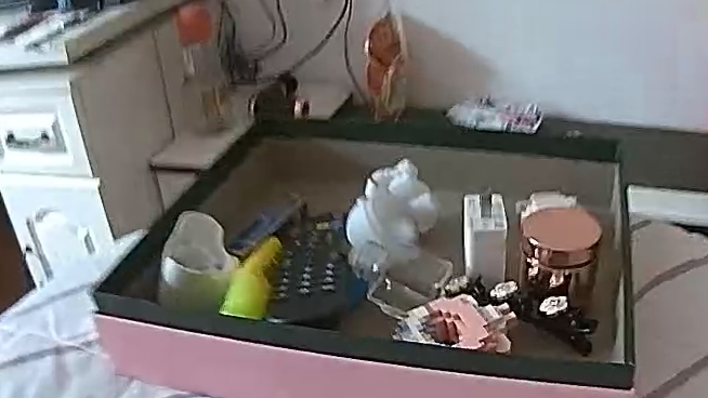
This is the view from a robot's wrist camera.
Operator: To place the box at 539,395 at the horizontal centre of the image, should we move it left or right?
Robot: left
Operator: With respect to the picture, does the box at 539,395 head down or up to reach the copper-lidded jar?
Robot: up
Operator: In this gripper camera view, is the copper-lidded jar too wide to fit between fingers that open to 0.92 in? Write 1 for yes and 0 for no.
Robot: 1
